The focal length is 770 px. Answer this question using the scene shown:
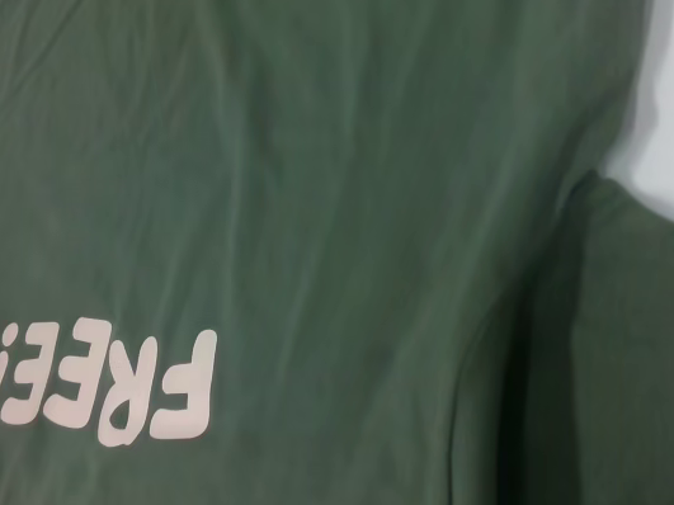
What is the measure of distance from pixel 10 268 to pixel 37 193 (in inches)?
1.82

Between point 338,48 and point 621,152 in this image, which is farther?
point 338,48

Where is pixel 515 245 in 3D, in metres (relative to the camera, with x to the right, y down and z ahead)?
(0.058, -0.002, 0.252)

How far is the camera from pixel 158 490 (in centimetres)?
31.3

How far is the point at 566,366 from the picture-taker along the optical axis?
0.232 meters

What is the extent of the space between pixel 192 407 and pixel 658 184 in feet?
0.642

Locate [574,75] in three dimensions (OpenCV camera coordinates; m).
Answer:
(0.079, -0.059, 0.264)

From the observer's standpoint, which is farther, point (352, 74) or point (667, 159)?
point (352, 74)

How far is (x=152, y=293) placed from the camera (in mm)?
358

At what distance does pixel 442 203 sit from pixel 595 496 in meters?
0.112

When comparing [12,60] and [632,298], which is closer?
[632,298]

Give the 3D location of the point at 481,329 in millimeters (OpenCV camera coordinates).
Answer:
(45, 24, 238)

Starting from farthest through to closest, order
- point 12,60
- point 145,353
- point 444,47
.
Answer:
point 12,60 > point 145,353 > point 444,47

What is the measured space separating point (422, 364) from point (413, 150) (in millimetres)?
85

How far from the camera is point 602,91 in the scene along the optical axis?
256 mm

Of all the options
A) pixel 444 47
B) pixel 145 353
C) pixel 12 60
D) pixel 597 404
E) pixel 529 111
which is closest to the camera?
pixel 597 404

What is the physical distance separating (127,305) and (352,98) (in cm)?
14.5

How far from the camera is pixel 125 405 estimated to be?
343 millimetres

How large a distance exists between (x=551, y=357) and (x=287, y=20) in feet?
0.702

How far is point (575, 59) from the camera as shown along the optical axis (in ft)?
0.872

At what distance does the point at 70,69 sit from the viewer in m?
0.475

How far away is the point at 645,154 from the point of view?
24.4 centimetres

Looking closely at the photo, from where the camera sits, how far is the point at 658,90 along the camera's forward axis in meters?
0.249
